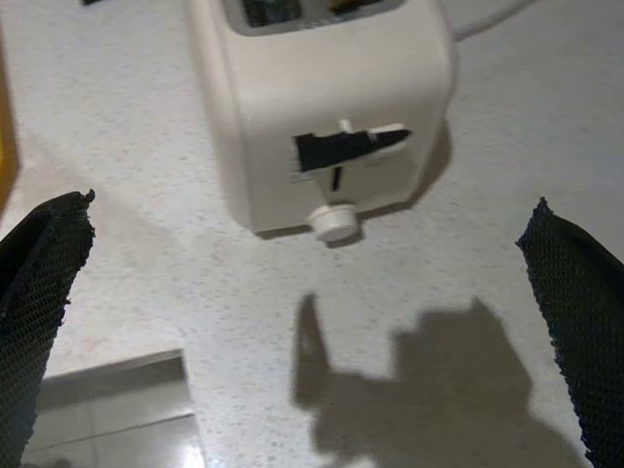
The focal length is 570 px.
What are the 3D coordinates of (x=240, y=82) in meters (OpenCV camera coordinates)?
(-0.035, -0.073, 0.270)

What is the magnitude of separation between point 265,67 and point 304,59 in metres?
0.02

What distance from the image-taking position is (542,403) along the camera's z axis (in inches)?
15.72

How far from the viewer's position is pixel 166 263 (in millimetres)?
410

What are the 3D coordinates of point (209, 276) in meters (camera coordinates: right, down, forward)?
(-0.076, 0.031, 0.410)

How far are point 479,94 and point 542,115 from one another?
52 millimetres

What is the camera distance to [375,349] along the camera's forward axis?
402 mm

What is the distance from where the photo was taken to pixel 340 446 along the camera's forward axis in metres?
0.38

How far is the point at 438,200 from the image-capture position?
0.44 meters

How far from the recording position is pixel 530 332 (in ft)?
1.36

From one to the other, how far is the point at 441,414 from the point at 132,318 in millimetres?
225

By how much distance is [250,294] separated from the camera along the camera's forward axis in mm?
408

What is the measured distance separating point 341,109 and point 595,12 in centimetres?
34.5

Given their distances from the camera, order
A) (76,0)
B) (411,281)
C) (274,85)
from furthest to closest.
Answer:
(76,0) > (411,281) > (274,85)

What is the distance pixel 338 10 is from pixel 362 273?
195 millimetres

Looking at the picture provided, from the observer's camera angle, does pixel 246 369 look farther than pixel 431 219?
No

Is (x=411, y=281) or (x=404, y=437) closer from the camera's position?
(x=404, y=437)

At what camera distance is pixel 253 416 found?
38.1 cm

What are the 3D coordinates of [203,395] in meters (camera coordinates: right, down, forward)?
(-0.075, 0.112, 0.383)

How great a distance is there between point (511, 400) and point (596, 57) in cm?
29.4

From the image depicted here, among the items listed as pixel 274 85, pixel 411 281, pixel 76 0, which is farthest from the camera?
pixel 76 0

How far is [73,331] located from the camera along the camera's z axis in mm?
389

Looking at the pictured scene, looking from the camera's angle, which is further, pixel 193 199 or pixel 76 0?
pixel 76 0
